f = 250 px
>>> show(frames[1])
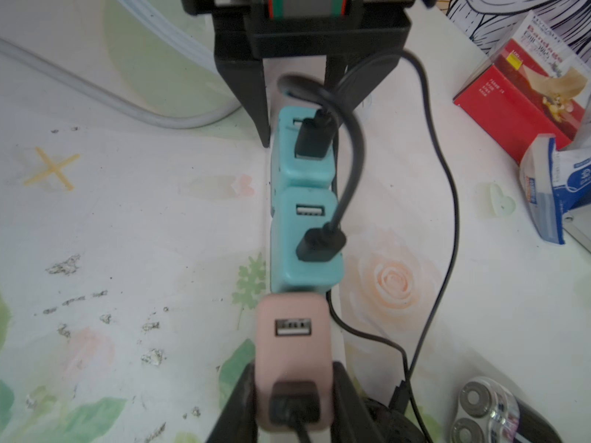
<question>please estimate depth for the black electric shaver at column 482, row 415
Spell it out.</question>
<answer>One hundred fifty-seven millimetres.</answer>
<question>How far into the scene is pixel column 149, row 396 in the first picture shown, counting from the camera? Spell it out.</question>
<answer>One hundred thirty-one millimetres.</answer>
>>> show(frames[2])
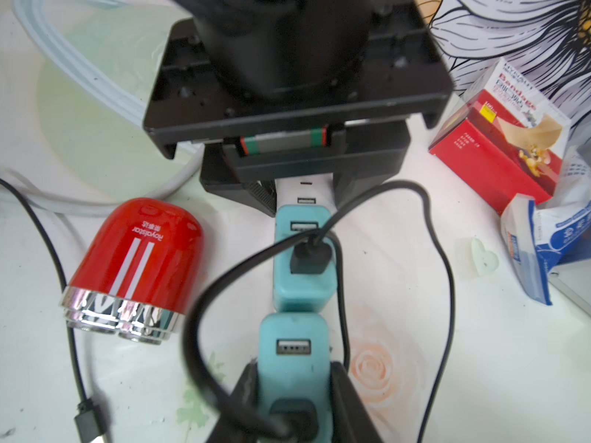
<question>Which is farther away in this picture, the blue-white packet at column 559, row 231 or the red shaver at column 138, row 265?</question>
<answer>The blue-white packet.</answer>
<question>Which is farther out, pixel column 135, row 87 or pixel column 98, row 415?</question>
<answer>Pixel column 135, row 87.</answer>
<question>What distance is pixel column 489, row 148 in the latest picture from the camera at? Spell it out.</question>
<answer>Two hundred twenty-eight millimetres.</answer>
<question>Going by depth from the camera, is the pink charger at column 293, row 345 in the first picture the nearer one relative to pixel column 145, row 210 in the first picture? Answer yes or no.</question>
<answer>Yes.</answer>
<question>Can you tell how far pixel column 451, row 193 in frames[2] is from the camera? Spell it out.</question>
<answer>Two hundred fifty-one millimetres.</answer>
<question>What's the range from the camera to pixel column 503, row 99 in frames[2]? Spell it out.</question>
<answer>Two hundred fifty-three millimetres.</answer>
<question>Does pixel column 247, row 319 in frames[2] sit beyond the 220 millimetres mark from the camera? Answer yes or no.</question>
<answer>No.</answer>
